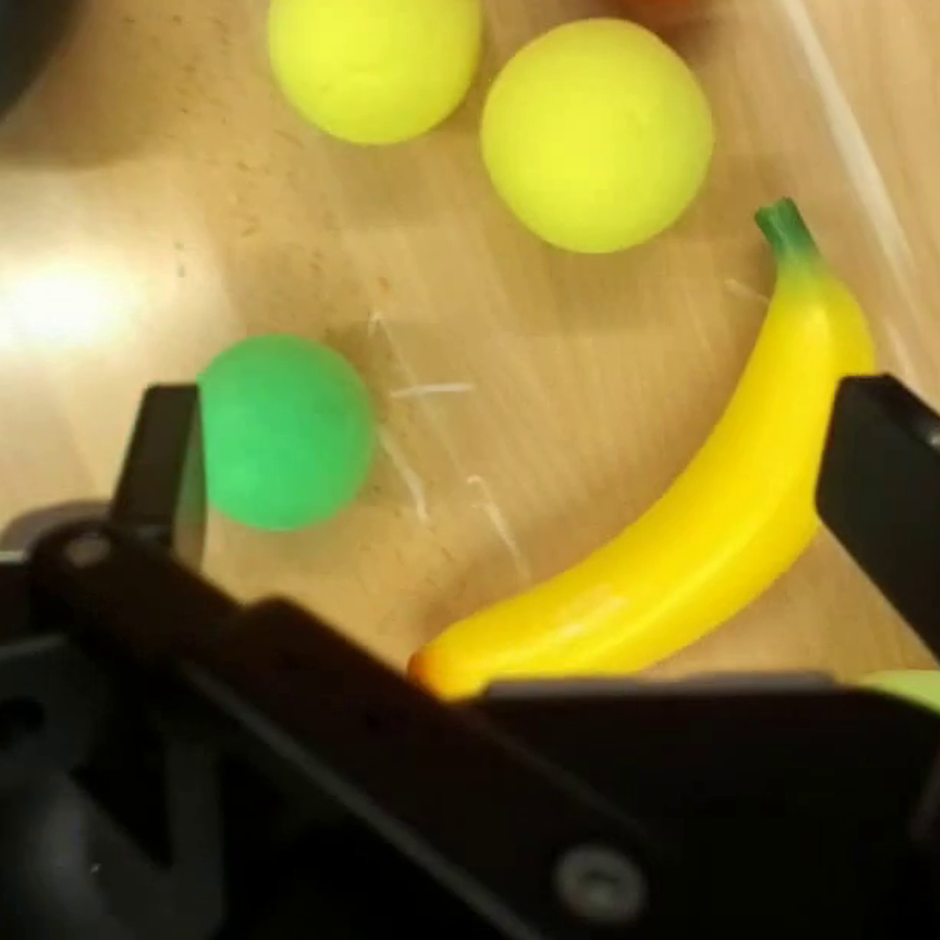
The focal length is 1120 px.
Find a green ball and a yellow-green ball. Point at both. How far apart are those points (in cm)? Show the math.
Green ball: pixel (285, 397), depth ≈ 31.8 cm
Yellow-green ball: pixel (598, 114), depth ≈ 26.5 cm
Gap across the image ≈ 10.2 cm
Depth gap = 31.8 − 26.5 = 5.3 cm
Distance = √(gap across the image² + depth gap²) = √(10.2² + 5.3²) = 11.5 cm
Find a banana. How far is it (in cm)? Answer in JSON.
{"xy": [701, 554], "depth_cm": 29.7}
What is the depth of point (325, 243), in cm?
37.6
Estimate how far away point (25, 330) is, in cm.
41.5
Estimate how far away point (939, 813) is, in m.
0.072
